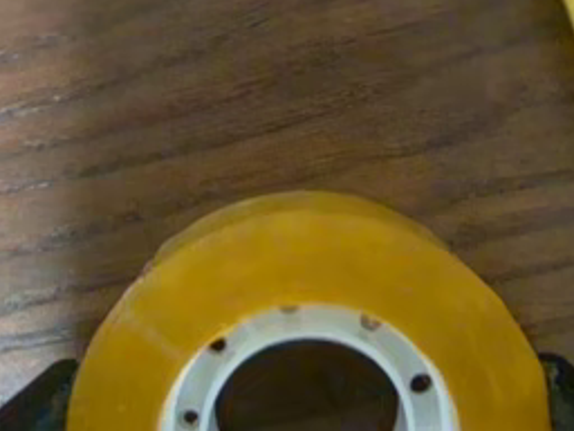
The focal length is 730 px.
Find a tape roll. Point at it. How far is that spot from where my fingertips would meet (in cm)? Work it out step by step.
Where the fingertips would meet: pixel (296, 417), depth ≈ 9.5 cm
Tape roll: pixel (301, 266), depth ≈ 7.9 cm
Forward = object depth − fingertip depth = 7.9 − 9.5 = -1.6 cm
Right of the fingertips ≈ 0.1 cm
Down from the fingertips ≈ -2.2 cm
Total distance = √(forward² + right² + down²) = √((-1.6)² + 0.1² + (-2.2)²) = 2.7 cm
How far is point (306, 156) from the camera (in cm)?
9.5
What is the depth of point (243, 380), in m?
0.10
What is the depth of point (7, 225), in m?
0.10
